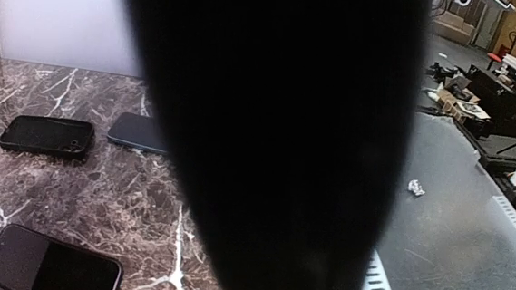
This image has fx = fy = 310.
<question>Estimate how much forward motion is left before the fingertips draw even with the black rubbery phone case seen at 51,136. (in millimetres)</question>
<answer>~262 mm.</answer>
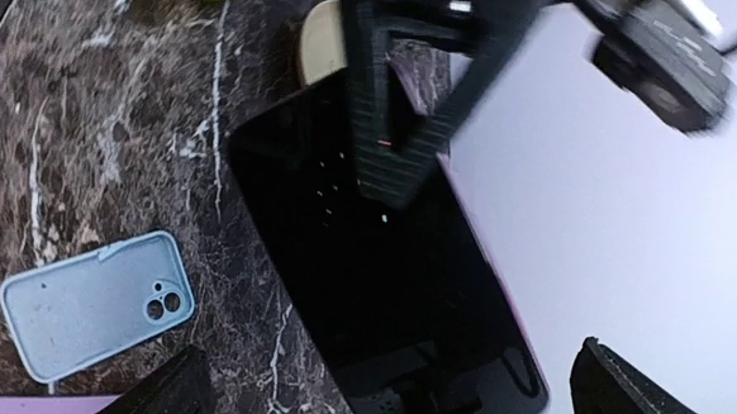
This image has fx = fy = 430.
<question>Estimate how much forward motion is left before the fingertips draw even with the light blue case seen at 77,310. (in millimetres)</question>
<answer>~105 mm.</answer>
